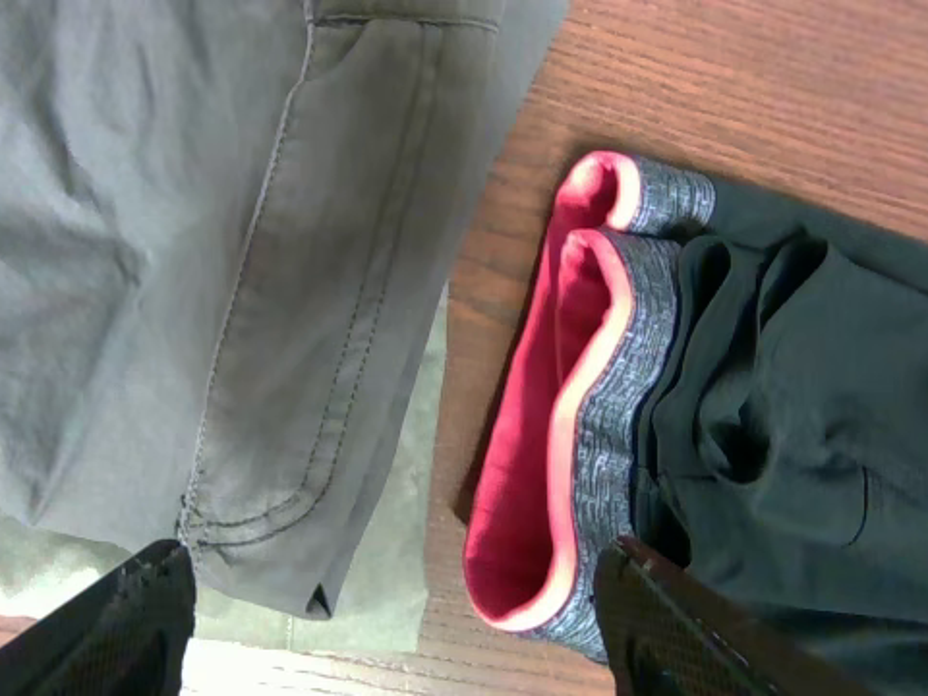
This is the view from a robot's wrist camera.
Input: What is the separation between the fingertips and the dark cloth located at column 838, row 499? Answer in centimeters.
Output: 22.5cm.
